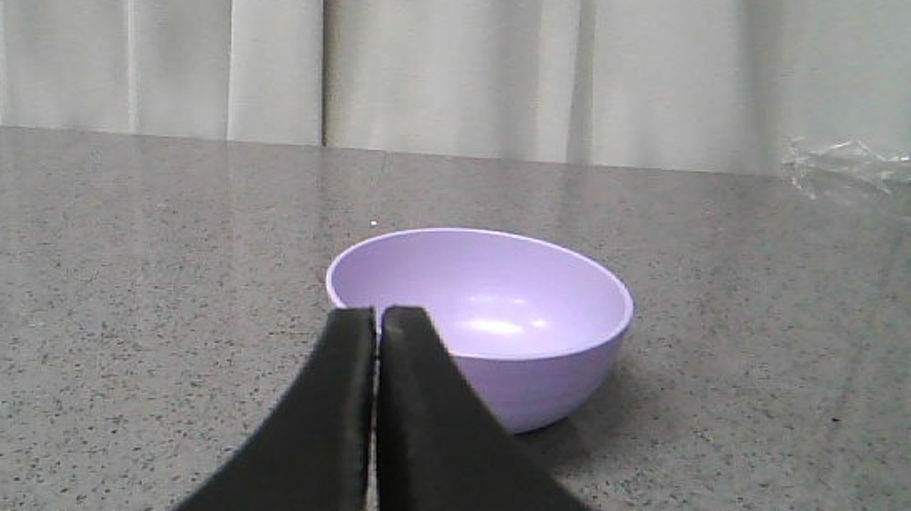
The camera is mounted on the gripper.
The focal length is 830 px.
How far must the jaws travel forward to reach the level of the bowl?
The bowl: 25.2 cm.

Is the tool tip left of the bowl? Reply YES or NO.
YES

